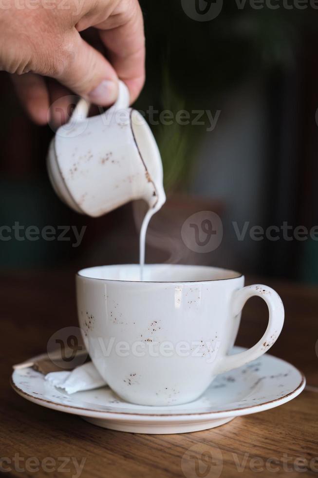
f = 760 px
The distance between the lens and the white ceramic cup at (167, 327) is 40.2 cm.
Physically, the white ceramic cup at (167, 327) is about 10.9 cm in length.
Edge to edge, the white ceramic cup at (167, 327) spans 7.6 cm.
